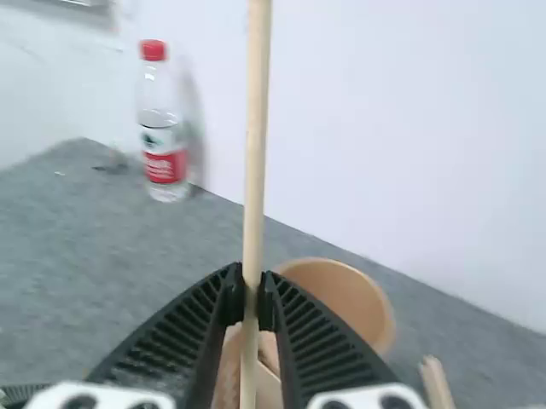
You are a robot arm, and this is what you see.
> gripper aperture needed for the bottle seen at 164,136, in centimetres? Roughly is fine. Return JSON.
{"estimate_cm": 6}
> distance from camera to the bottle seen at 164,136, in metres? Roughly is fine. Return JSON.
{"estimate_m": 0.57}
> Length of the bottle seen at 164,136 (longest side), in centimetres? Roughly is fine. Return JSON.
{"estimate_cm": 24}
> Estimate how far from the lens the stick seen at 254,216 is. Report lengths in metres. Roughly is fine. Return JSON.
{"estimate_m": 0.12}
